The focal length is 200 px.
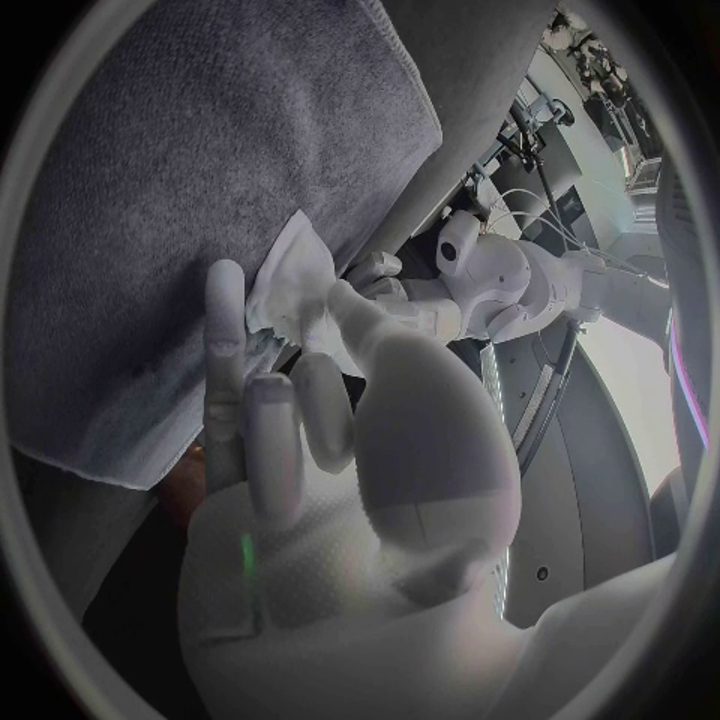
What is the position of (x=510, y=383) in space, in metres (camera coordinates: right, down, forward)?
(1.467, 0.174, 1.554)

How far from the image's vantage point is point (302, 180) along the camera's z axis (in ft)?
0.270

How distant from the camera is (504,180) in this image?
0.779 metres

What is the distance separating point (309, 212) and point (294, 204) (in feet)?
0.057

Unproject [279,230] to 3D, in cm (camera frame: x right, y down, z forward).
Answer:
(-4.1, -5.8, 9.9)

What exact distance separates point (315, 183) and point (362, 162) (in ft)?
0.127

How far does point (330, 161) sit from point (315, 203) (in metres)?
0.024

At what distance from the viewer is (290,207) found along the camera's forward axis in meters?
0.092

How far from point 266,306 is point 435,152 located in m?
0.233

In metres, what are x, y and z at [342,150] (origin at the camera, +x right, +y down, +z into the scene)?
(-0.006, -0.089, 0.085)

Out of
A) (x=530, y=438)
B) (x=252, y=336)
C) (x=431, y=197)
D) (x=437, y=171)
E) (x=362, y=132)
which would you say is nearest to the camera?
(x=362, y=132)

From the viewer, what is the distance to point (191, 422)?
0.519 ft

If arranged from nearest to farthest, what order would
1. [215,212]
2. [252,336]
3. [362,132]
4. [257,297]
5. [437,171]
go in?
[215,212] < [362,132] < [257,297] < [252,336] < [437,171]

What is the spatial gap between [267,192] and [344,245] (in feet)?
0.426

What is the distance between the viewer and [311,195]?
9.8 centimetres

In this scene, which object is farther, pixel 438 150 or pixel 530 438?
pixel 530 438

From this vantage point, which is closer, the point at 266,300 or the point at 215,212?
the point at 215,212

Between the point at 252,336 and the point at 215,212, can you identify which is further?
the point at 252,336

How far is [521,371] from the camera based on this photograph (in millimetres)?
1508

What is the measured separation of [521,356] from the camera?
1.599 meters

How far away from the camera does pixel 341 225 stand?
0.157 m

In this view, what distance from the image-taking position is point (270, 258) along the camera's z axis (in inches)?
4.26

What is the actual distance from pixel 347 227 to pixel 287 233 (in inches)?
3.20
